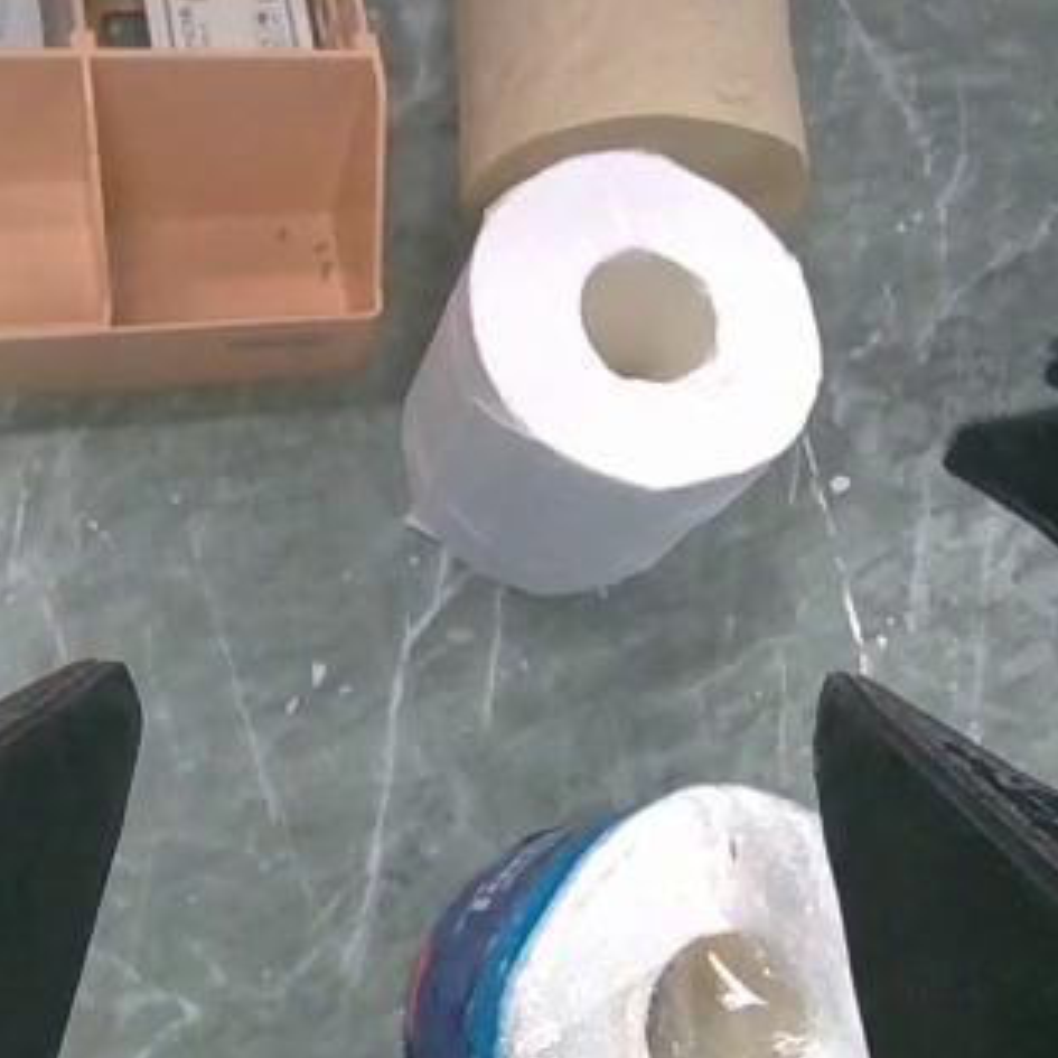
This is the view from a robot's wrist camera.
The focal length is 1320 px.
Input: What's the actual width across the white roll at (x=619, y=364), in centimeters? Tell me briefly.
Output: About 9.9 centimetres across.
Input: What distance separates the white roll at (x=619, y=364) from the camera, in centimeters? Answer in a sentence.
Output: That's 38.1 centimetres.
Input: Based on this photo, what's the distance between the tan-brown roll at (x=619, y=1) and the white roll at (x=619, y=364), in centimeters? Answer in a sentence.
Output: That's roughly 11.7 centimetres.
